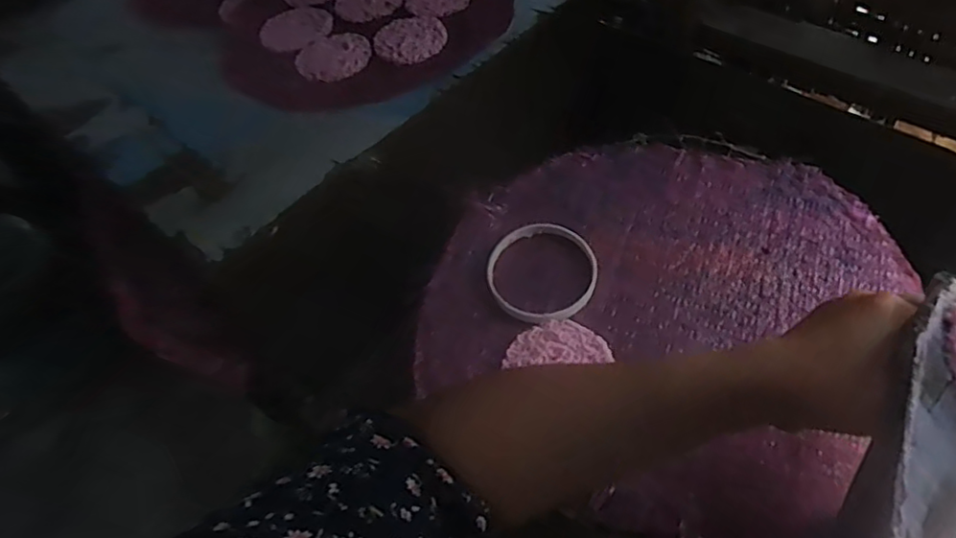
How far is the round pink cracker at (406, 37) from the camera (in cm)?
67.9
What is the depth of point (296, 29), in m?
0.712
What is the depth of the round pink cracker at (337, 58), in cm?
67.4
